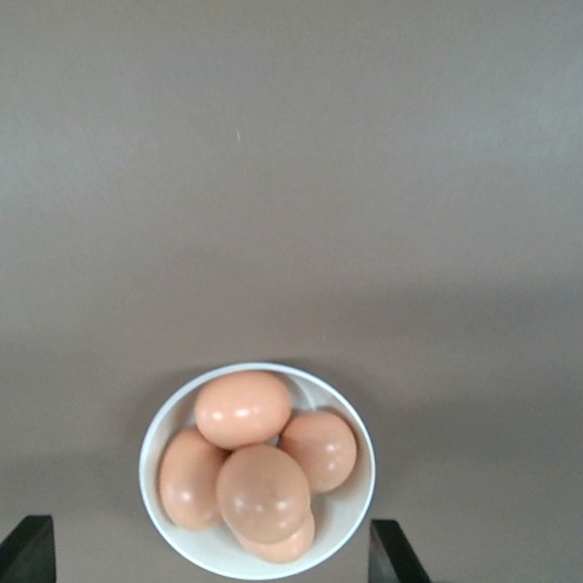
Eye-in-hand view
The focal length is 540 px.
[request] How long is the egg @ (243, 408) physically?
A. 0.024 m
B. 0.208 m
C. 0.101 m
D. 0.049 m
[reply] D. 0.049 m
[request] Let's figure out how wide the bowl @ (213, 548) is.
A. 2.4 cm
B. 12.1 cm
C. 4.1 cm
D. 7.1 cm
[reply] B. 12.1 cm
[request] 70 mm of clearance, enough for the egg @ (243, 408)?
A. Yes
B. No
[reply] A. Yes
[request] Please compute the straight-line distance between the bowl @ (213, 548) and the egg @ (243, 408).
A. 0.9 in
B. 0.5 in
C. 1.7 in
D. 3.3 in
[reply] D. 3.3 in
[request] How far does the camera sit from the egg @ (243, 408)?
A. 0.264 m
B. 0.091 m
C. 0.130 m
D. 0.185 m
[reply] A. 0.264 m
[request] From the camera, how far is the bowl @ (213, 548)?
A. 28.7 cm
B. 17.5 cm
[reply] A. 28.7 cm
